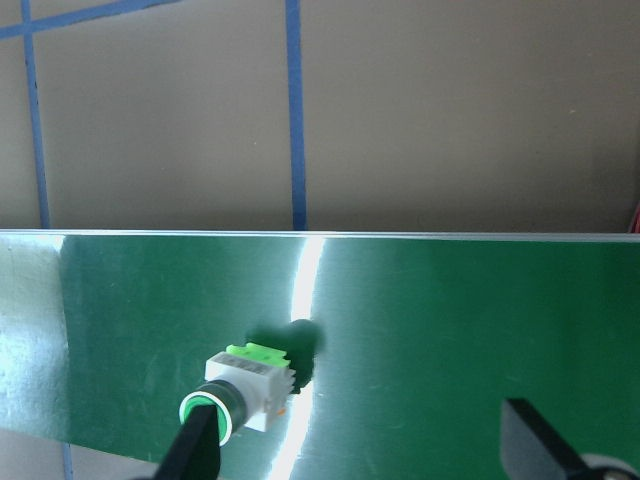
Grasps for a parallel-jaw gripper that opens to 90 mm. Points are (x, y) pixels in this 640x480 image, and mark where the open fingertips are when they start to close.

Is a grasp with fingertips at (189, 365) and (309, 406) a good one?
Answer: Yes

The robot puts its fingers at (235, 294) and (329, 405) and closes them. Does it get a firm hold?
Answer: No

